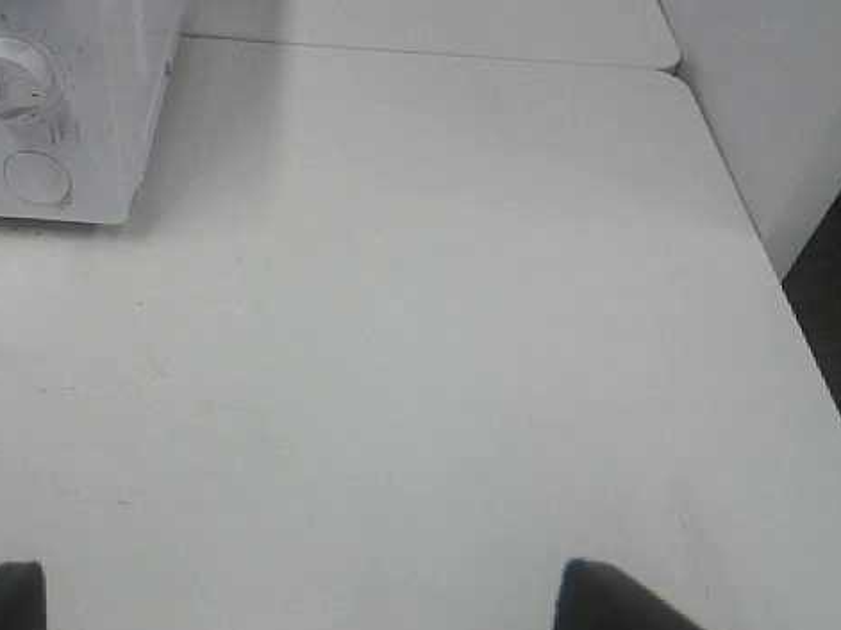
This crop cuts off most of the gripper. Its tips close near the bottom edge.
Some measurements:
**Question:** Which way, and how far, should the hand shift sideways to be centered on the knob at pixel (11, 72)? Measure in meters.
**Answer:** 0.131 meters to the left.

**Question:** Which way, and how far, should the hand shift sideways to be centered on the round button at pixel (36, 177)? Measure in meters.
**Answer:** 0.138 meters to the left.

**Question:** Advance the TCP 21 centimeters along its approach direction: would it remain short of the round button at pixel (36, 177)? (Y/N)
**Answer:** Y.

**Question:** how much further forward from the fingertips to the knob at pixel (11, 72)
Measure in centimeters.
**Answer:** 35.2 centimeters.

